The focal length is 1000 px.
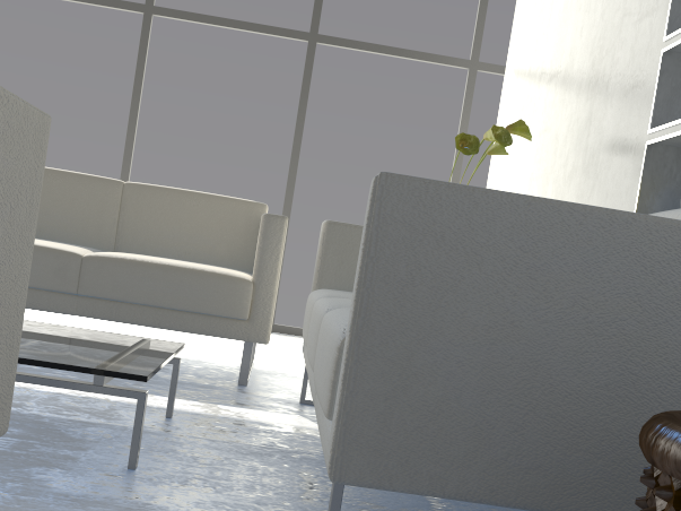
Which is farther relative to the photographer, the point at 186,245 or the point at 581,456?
the point at 186,245

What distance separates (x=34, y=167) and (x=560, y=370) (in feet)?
2.50

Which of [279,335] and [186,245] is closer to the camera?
[186,245]

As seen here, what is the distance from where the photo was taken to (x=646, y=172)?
9.03 feet

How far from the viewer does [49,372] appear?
302cm

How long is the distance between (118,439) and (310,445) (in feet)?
1.64

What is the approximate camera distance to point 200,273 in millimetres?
3362

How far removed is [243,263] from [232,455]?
1.81 meters

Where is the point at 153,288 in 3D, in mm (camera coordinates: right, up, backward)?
(-626, -112, -3344)

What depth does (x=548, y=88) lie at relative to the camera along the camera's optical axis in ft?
13.2

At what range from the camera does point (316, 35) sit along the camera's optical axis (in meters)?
5.94

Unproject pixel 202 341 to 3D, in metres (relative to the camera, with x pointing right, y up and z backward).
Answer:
(-0.65, -0.41, -4.70)

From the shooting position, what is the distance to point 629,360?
140 centimetres

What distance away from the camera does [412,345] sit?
1.39m

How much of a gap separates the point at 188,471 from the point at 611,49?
2040 millimetres

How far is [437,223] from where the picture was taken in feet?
4.56

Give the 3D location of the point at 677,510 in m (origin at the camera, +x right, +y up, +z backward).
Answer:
(0.31, -0.23, -0.91)

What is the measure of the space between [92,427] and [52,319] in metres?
2.52

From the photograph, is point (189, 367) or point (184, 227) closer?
point (189, 367)

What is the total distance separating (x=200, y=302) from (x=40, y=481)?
5.36 feet

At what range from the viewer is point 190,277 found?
335 centimetres

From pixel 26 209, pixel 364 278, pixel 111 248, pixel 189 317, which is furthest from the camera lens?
pixel 111 248

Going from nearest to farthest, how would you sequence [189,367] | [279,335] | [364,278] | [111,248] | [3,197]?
[3,197] → [364,278] → [189,367] → [111,248] → [279,335]
